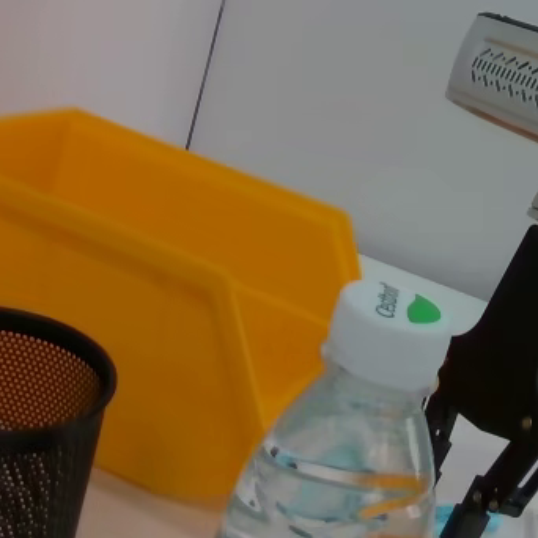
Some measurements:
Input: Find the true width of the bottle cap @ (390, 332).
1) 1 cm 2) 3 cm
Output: 2
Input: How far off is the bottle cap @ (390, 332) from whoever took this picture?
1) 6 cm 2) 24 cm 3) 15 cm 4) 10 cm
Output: 2
